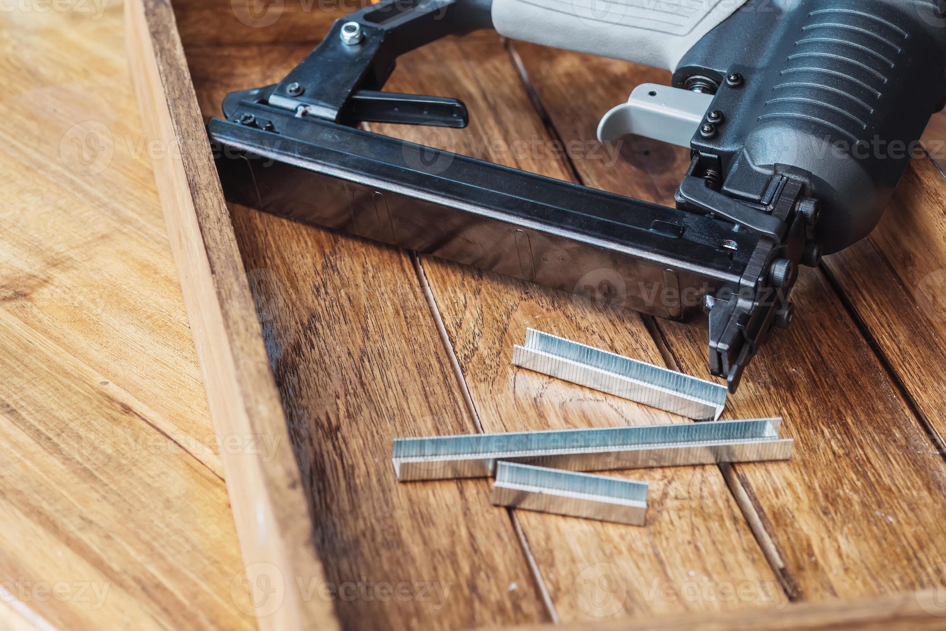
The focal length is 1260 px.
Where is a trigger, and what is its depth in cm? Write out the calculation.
Location: (656, 115)
Edge pixels: (598, 124), (709, 107)
Span in the image = sqrt((709 - 598)^2 + (124 - 107)^2) = 112 px
Physical span: about 3.9 cm
Depth = focal length * physical span / span in the image = 1260 * 3.9 / 112 = 43.9 cm
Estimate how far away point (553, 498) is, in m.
0.362
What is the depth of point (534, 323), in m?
0.418
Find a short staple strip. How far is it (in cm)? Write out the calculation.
Location: (621, 376)
Edge pixels: (516, 345), (723, 406)
Span in the image = sqrt((723 - 516)^2 + (406 - 345)^2) = 216 px
Physical span: about 6.7 cm
Depth = focal length * physical span / span in the image = 1260 * 6.7 / 216 = 39.1 cm
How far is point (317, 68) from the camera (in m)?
0.461
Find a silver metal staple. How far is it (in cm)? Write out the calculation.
Location: (590, 449)
Edge pixels: (392, 458), (792, 441)
Span in the image = sqrt((792 - 392)^2 + (458 - 441)^2) = 400 px
Physical span: about 11.8 cm
Depth = focal length * physical span / span in the image = 1260 * 11.8 / 400 = 37.2 cm
